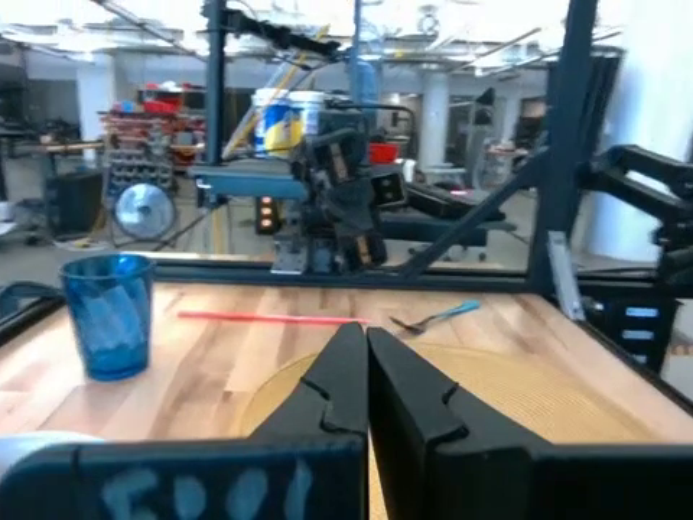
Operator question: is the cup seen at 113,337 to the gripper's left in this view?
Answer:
yes
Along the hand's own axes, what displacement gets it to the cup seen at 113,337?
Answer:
left 7.7in, down 5.5in, forward 10.2in
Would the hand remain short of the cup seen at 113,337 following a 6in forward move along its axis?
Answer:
yes
